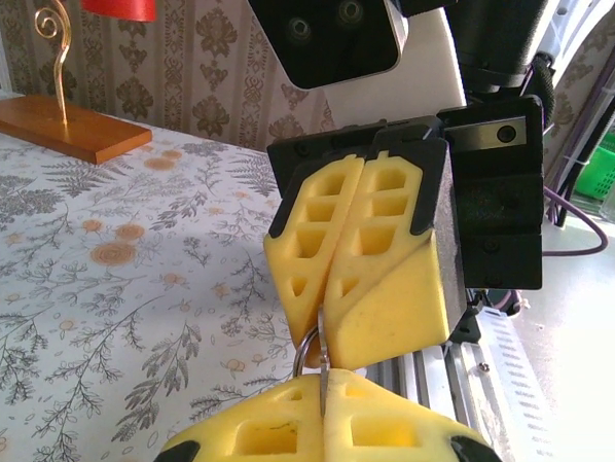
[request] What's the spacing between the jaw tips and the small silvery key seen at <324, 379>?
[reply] Approx. 1.1 centimetres
